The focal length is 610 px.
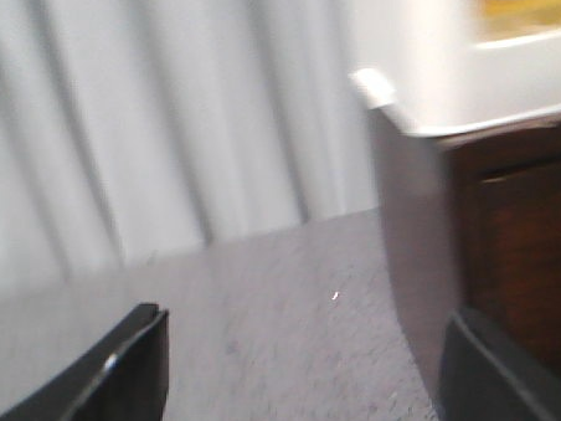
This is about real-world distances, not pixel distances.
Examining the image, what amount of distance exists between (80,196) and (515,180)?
0.639 m

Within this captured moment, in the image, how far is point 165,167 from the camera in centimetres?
74.3

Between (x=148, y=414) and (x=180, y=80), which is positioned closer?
(x=148, y=414)

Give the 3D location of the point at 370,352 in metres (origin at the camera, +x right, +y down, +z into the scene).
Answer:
(0.070, 0.109, 0.478)

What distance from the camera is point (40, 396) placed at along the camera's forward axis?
82 mm

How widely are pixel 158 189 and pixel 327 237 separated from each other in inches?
8.47

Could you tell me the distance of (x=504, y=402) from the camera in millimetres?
86

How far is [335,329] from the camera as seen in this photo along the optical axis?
52.3 centimetres

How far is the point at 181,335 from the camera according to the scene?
588mm

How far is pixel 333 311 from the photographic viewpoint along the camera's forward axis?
1.816 ft

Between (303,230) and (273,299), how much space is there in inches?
6.44

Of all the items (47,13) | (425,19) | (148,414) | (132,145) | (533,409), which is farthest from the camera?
(132,145)

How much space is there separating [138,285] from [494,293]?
0.565 meters

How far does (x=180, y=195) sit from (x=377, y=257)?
26.5 cm

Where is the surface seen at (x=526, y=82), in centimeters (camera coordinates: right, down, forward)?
(8.3, -4.3, 20.1)

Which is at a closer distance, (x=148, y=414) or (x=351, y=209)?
(x=148, y=414)

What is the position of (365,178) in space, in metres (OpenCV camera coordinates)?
(0.105, -0.040, 0.750)

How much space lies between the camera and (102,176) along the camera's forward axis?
29.36 inches

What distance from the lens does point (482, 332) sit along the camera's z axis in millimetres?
100

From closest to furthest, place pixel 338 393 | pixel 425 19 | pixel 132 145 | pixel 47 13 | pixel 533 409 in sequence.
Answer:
1. pixel 533 409
2. pixel 425 19
3. pixel 338 393
4. pixel 47 13
5. pixel 132 145

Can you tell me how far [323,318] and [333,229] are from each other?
0.659ft

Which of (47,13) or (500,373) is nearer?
(500,373)

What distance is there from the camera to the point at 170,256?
78.8 cm
